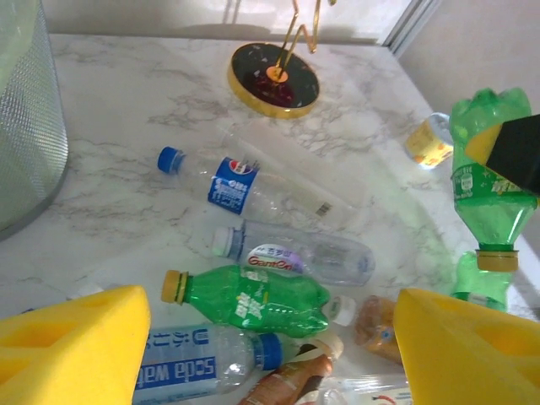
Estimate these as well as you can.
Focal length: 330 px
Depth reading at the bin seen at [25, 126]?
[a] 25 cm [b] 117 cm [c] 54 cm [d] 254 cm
[a]
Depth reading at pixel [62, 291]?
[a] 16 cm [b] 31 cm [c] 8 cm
[b]
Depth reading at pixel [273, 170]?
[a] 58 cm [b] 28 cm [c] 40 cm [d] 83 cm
[c]
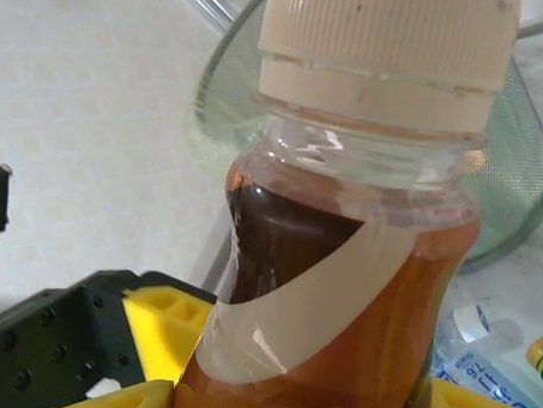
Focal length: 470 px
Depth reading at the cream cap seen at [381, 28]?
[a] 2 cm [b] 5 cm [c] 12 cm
[b]
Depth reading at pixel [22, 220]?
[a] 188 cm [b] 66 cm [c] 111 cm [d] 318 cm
[b]
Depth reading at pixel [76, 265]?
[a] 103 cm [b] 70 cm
[b]
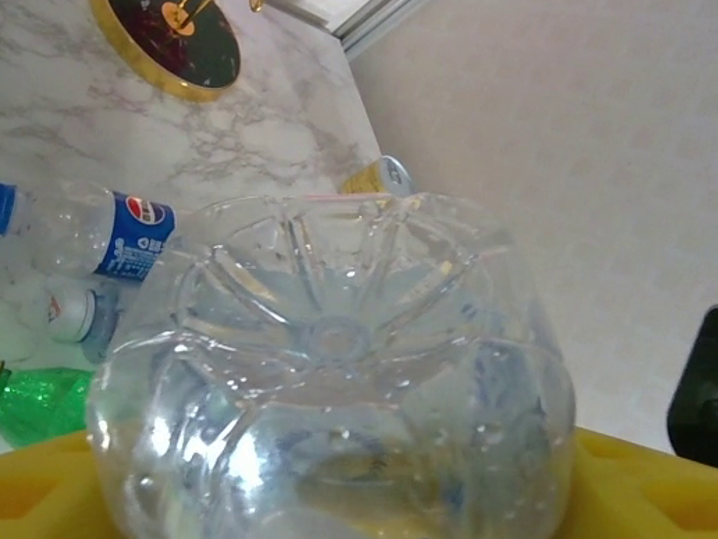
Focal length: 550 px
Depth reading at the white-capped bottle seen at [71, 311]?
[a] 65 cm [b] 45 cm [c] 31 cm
[c]
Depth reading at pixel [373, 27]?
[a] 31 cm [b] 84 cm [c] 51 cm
[b]
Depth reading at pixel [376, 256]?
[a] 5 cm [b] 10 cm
[b]
